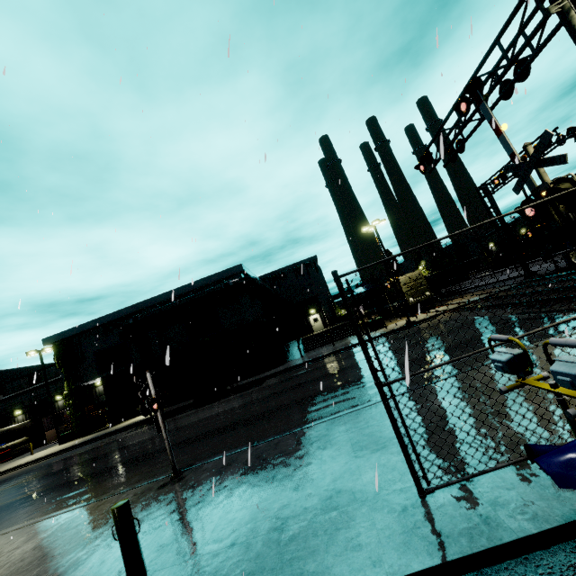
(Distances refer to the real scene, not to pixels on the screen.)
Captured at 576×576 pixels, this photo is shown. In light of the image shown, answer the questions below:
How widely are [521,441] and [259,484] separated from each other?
441cm

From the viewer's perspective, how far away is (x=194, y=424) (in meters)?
15.5

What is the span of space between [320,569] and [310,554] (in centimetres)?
28

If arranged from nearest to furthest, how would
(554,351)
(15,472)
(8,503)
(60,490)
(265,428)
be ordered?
(554,351) → (265,428) → (60,490) → (8,503) → (15,472)

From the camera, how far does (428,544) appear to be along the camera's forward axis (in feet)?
9.71

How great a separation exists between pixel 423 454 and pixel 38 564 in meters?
7.56

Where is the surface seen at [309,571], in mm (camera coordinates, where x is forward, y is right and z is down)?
(3152, 232, 3108)

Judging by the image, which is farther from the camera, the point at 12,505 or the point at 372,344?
the point at 12,505

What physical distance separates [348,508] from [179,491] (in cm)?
454

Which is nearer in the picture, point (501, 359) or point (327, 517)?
point (501, 359)

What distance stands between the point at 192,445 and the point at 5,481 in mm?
18906

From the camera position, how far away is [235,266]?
28.6 metres

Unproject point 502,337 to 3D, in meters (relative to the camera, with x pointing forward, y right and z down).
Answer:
(2.74, 2.04, 0.48)

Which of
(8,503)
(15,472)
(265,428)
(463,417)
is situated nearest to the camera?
(463,417)

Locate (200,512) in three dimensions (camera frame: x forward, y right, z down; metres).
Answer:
(5.30, -1.62, 4.14)

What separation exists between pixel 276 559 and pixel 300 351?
2448 centimetres

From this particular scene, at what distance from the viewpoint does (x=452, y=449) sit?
14.5 feet

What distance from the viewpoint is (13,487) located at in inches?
651

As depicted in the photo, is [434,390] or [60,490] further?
[60,490]

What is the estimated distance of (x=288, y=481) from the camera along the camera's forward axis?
206 inches

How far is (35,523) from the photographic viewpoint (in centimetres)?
804

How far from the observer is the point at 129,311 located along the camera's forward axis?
29.0 m

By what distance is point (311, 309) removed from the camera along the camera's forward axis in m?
42.2
